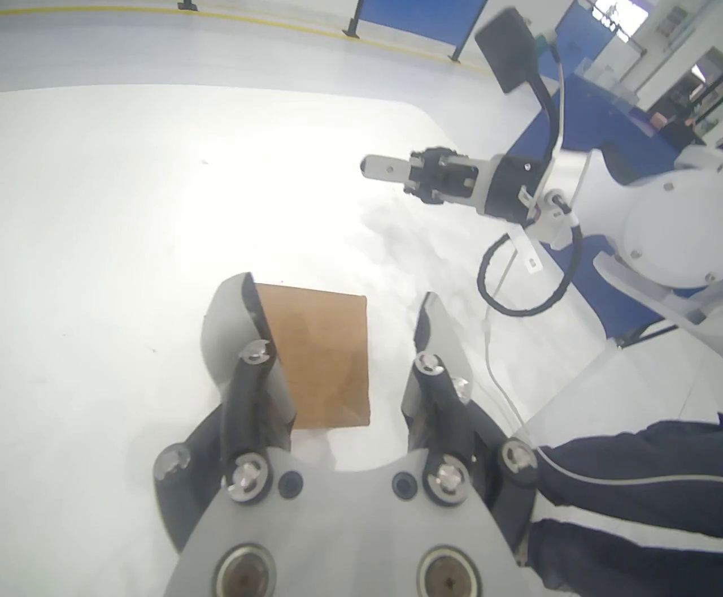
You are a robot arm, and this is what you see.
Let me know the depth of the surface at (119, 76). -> 133.9 cm
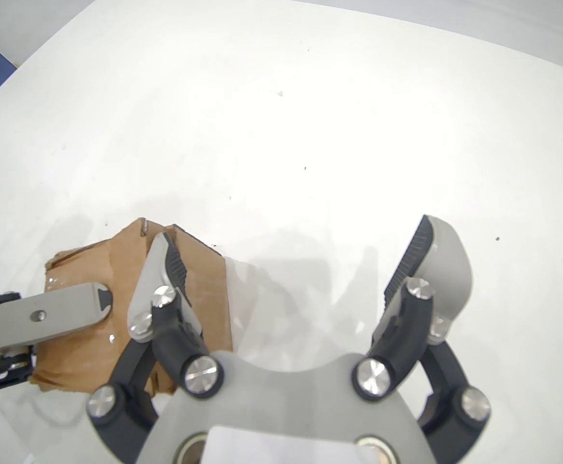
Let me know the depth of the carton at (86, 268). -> 12.9 cm
